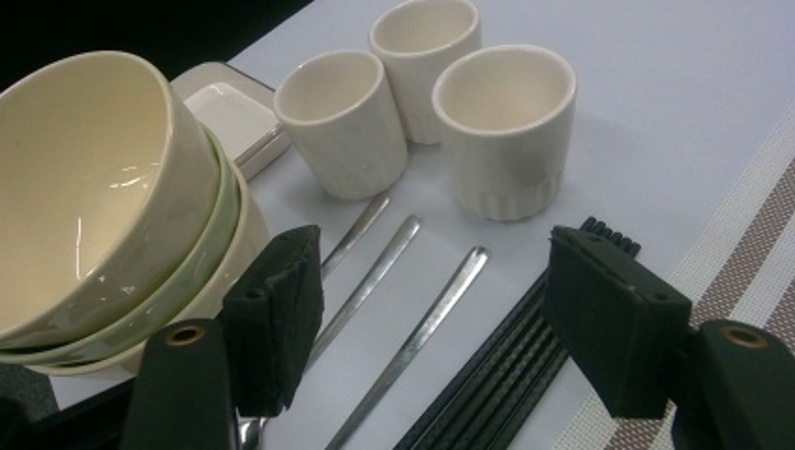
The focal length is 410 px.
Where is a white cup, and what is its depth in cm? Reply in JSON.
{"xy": [507, 89], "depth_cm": 20.8}
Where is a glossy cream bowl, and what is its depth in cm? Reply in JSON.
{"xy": [111, 173], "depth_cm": 20.6}
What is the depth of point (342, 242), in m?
0.24
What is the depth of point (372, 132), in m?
0.22
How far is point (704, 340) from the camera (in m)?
0.06
